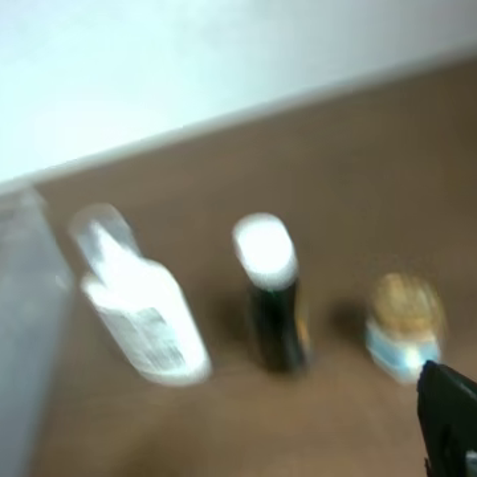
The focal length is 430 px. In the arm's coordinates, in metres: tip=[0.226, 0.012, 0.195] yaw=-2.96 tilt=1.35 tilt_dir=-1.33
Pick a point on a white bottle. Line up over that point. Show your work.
White bottle: pixel (131, 289)
Spot straight below the gripper: below the image
Gap right in the image ≈ -0.058 m
Gap up in the image ≈ 0.139 m
Image right, in the arm's axes = (cos(yaw), sin(yaw)) = (cos(-2.96), sin(-2.96)) = (-0.984, -0.181)
Image up, in the arm's axes = (-sin(yaw), cos(yaw)) = (0.181, -0.984)
Move = gap right × image right + gap up × image up = -0.058 × (-0.984, -0.181) + 0.139 × (0.181, -0.984) = (0.082, -0.126) m
Goal = tip + move = (0.226, 0.012) + (0.082, -0.126) = (0.308, -0.114) m
Length of the move = √(0.082² + (-0.126)²) = 0.150 m
Already lined up (within 0.02 m)? 0.150 ≥ 0.02, so no
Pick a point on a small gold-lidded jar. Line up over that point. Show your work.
Small gold-lidded jar: pixel (404, 325)
Spot straight below the gripper: below the image
Gap right in the image ≈ 0.098 m
Gap up in the image ≈ 0.116 m
Image right, in the arm's axes = (cos(yaw), sin(yaw)) = (cos(-2.96), sin(-2.96)) = (-0.984, -0.181)
Image up, in the arm's axes = (-sin(yaw), cos(yaw)) = (0.181, -0.984)
Move = gap right × image right + gap up × image up = 0.098 × (-0.984, -0.181) + 0.116 × (0.181, -0.984) = (-0.075, -0.132) m
Goal = tip + move = (0.226, 0.012) + (-0.075, -0.132) = (0.151, -0.120) m
Length of the move = √((-0.075)² + (-0.132)²) = 0.152 m
Already lined up (within 0.02 m)? 0.152 ≥ 0.02, so no
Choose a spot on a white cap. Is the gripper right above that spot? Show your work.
White cap: pixel (260, 236)
Spot straight below the gripper: below the image
Gap right in the image ≈ 0.026 m
Gap up in the image ≈ 0.152 m
Image right, in the arm's axes = (cos(yaw), sin(yaw)) = (cos(-2.96), sin(-2.96)) = (-0.984, -0.181)
Image up, in the arm's axes = (-sin(yaw), cos(yaw)) = (0.181, -0.984)
Move = gap right × image right + gap up × image up = 0.026 × (-0.984, -0.181) + 0.152 × (0.181, -0.984) = (0.002, -0.154) m
Goal = tip + move = (0.226, 0.012) + (0.002, -0.154) = (0.228, -0.142) m
Length of the move = √(0.002² + (-0.154)²) = 0.154 m
Lined up (within 0.02 m)? 0.154 ≥ 0.02, so no
